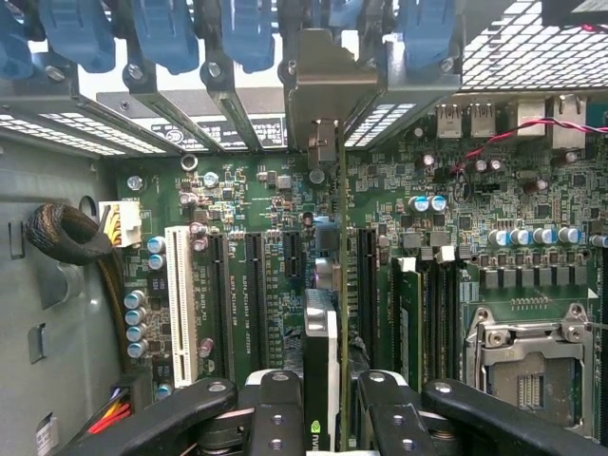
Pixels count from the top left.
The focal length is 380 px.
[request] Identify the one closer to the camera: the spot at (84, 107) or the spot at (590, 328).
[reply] spot at (84, 107)
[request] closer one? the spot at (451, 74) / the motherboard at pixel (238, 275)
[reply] spot at (451, 74)
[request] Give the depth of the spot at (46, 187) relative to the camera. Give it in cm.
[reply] 15.7
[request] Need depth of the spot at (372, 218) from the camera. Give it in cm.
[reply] 21.0
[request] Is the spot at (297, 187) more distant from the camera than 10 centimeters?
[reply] yes
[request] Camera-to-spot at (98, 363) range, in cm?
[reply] 19.1
